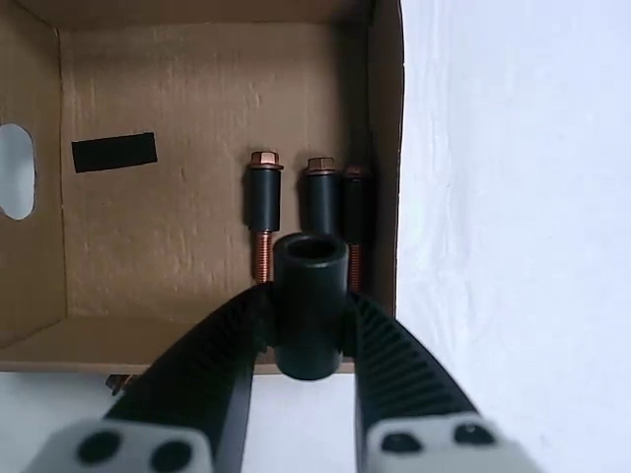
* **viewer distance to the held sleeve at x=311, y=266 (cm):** 11.6
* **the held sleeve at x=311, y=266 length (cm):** 4.4
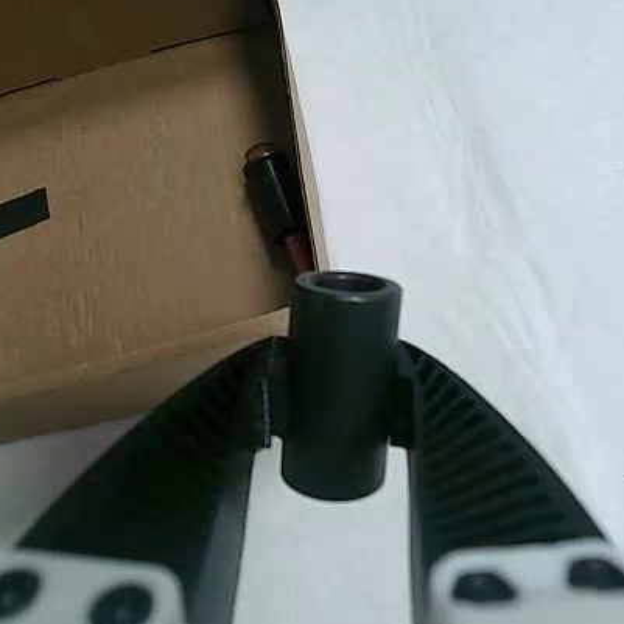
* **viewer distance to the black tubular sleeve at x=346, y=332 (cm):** 12.6
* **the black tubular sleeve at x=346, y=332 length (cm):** 4.4
